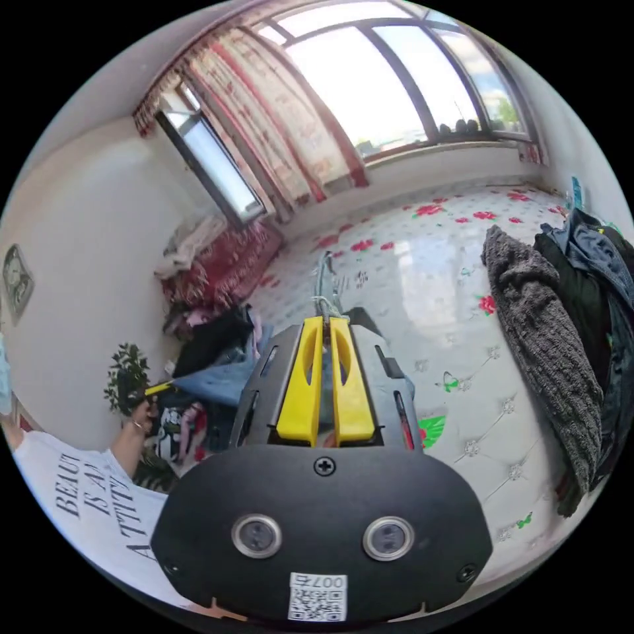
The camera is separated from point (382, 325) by 0.64 metres.
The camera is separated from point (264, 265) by 1.70 metres.
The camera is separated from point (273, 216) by 1.72 metres.
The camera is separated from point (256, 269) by 1.63 metres.
